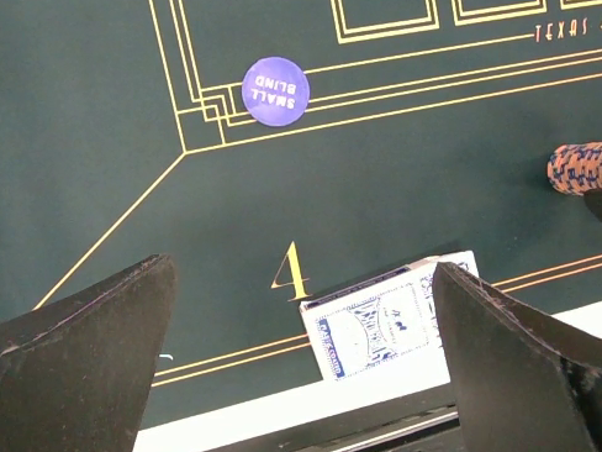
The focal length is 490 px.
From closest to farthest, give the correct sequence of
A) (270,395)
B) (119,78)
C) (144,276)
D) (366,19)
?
(144,276) → (119,78) → (366,19) → (270,395)

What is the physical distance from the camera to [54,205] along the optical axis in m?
0.329

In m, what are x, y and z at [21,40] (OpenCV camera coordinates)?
(-0.179, -0.119, 0.311)

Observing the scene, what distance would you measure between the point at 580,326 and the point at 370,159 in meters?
0.240

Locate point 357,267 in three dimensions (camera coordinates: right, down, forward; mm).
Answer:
(43, 31, 370)

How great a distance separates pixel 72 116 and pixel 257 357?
213 millimetres

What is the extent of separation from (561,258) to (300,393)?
9.56 inches

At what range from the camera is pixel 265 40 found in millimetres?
336

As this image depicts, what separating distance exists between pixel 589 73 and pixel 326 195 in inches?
9.40

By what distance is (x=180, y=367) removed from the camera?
1.177 ft

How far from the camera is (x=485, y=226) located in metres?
0.383

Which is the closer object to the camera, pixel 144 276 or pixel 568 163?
pixel 144 276

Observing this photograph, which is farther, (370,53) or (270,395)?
(270,395)

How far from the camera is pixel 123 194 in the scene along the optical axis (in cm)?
33.5

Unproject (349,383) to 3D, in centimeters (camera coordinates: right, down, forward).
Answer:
(3.9, 12.4, 38.3)

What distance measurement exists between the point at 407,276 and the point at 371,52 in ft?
0.544

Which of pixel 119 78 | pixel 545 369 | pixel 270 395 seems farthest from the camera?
pixel 270 395

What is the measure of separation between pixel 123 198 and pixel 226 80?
0.351 ft

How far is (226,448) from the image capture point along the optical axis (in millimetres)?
375

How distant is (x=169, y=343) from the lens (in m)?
0.355

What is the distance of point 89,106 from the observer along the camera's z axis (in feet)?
1.062

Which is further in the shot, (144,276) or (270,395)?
(270,395)

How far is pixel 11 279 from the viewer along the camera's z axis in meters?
0.331
